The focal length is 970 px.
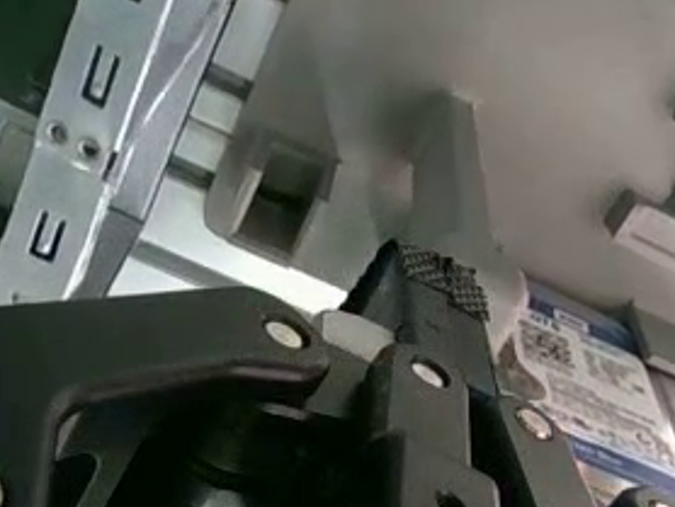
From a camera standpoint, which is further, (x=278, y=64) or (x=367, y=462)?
(x=278, y=64)

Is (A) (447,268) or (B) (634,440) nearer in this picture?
(A) (447,268)

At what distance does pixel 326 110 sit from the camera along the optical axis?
0.363m

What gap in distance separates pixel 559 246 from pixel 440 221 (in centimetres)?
12.7

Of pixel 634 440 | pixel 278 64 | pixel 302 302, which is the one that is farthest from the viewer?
pixel 302 302

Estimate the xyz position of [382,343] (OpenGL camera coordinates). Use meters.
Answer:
(0.006, -0.013, -0.137)

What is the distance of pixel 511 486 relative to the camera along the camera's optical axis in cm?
11.1

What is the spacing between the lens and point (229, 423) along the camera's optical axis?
10.6 centimetres

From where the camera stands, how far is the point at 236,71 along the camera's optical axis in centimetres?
36.4

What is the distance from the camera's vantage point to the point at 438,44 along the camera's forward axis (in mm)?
349

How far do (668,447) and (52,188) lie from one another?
215 mm

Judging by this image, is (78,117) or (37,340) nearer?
(37,340)

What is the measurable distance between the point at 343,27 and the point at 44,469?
29.1 centimetres

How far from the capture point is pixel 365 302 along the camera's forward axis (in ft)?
0.516

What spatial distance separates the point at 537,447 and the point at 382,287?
45mm

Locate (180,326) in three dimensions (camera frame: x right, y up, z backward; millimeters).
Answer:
(-17, -8, -104)

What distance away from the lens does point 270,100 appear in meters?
0.363

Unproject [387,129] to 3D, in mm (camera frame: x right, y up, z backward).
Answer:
(19, 45, -364)

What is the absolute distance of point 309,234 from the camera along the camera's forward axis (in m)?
0.341

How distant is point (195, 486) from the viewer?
10.8cm

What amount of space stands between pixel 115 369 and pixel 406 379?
0.039m

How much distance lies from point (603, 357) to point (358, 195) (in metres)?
0.111

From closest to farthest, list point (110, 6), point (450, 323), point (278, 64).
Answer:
point (450, 323) < point (110, 6) < point (278, 64)
